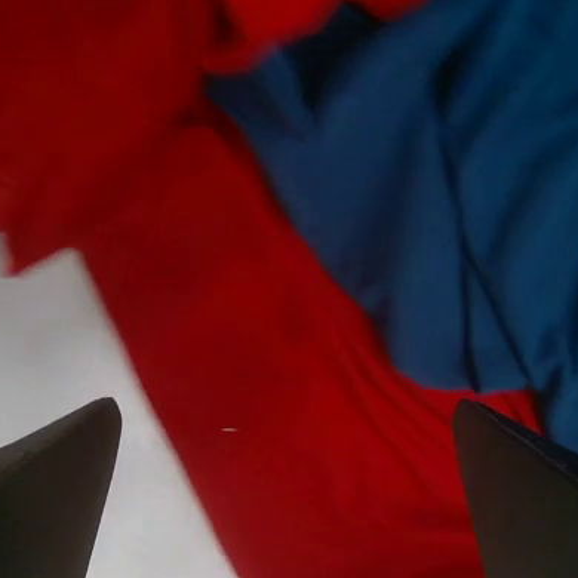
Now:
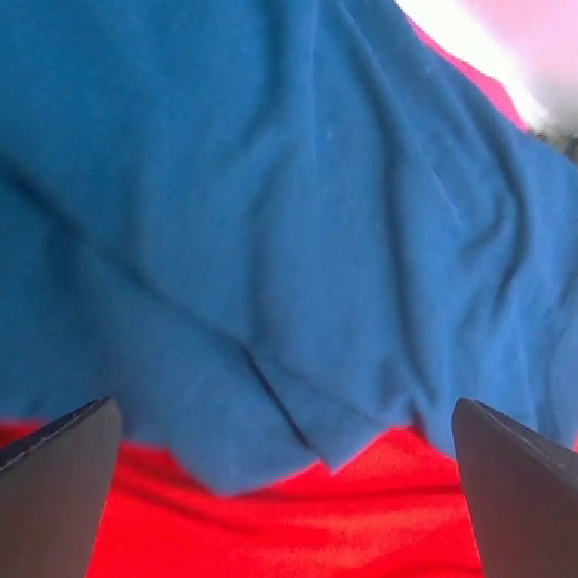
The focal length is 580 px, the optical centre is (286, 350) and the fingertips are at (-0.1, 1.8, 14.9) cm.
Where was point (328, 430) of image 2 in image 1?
[489, 360]
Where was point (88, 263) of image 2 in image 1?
[427, 142]
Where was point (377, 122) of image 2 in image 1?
out of view
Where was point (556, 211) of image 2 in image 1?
out of view
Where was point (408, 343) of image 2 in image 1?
[575, 321]
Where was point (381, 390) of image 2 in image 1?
[542, 348]
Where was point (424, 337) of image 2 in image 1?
out of view
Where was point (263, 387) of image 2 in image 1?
[462, 300]
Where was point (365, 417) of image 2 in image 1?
[521, 364]
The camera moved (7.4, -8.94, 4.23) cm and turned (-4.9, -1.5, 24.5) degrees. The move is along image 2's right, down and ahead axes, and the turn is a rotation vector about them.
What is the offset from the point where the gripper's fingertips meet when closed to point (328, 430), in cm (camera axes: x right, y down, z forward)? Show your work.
Match in image 1: (489, 360)
Lens distortion: small
Without the rotation = (489, 360) rotated by (4.9, 1.5, -24.5) degrees = (483, 222)
Disparity in y = 222 − 430 = -208 px
Pixels from centre = 222 − 350 = -128 px
Depth = (focal length × move down − pixels from centre × move ahead) / disparity = (580 × (-8.94) − (-128) × 4.23) / (-208) = (-5185.2 − (-541.44)) / (-208) = -4643.76 / (-208) = 22.3 cm
Right of the camera = (x − centre x) × depth / focal length = (328 − 286) × 22.3 / 580 = 1.6 cm
Down from the camera = (y − centre y) × depth / focal length = (430 − 350) × 22.3 / 580 = 3.1 cm
From the fingertips = (right, down, depth) − fingertips = (1.6, 3.1, 22.3) − (-0.1, 1.8, 14.9) = (1.7, 1.3, 7.4) cm
Between the fingers? no
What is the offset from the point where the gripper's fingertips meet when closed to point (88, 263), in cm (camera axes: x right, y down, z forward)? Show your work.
Match in image 1: (427, 142)
Lens distortion: small
Without the rotation = (427, 142) rotated by (4.9, 1.5, -24.5) degrees = (334, 39)
Disparity in x = 334 − 88 = 246 px
Pixels from centre = 334 − 286 = 48 px
Depth = (focal length × move right − pixels from centre × move ahead) / disparity = (580 × 7.4 − 48 × 4.23) / 246 = (4292 − 203.04) / 246 = 4088.96 / 246 = 16.6 cm
Right of the camera = (x − centre x) × depth / focal length = (88 − 286) × 16.6 / 580 = -5.7 cm
Down from the camera = (y − centre y) × depth / focal length = (263 − 350) × 16.6 / 580 = -2.5 cm
From the fingertips = (right, down, depth) − fingertips = (-5.7, -2.5, 16.6) − (-0.1, 1.8, 14.9) = (-5.6, -4.3, 1.7) cm
Between the fingers? no
